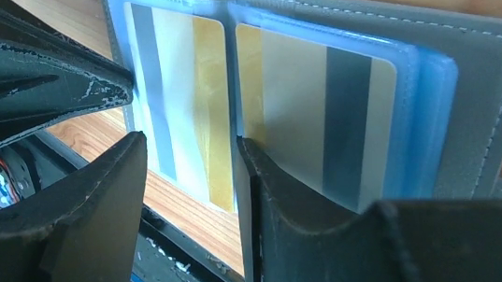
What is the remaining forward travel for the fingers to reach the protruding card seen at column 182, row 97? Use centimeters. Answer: Something like 2.0 centimeters.
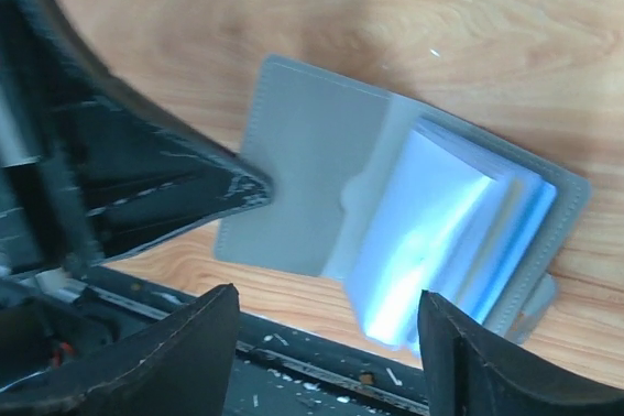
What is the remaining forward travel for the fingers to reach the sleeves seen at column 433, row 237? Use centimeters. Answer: Something like 4.6 centimeters.
